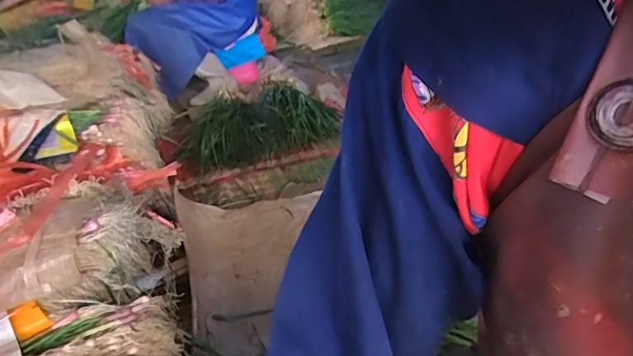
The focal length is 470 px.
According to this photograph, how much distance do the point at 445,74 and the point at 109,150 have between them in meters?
0.997

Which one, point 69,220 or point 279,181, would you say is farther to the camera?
point 279,181

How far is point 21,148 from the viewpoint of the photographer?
0.997 m

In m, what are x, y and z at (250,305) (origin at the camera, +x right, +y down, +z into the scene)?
(-0.143, 0.275, 1.029)

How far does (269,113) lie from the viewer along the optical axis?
5.942 feet

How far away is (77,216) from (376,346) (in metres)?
0.560

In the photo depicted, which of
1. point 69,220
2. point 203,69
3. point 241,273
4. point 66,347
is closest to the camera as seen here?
point 66,347

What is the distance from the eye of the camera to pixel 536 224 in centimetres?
21.7

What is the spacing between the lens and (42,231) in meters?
0.662

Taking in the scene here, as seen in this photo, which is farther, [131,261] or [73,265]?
[131,261]

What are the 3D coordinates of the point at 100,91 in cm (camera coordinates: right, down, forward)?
(-55.7, -22.3, 122.3)

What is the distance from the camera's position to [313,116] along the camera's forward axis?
180.4 cm

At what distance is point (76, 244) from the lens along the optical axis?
66.5 cm

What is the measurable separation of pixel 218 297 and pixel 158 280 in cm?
13.7

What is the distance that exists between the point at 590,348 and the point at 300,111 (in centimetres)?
159.8

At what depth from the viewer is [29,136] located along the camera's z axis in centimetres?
104.5

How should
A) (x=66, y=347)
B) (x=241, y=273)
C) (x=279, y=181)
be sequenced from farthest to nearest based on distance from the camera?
1. (x=279, y=181)
2. (x=241, y=273)
3. (x=66, y=347)

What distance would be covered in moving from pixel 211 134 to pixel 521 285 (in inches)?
59.08

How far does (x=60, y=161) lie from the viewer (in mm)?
1002

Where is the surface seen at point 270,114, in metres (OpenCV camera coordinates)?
(-0.175, -0.241, 1.807)

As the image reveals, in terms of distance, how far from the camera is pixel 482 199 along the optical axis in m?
0.241

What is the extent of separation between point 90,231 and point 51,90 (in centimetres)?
47.1
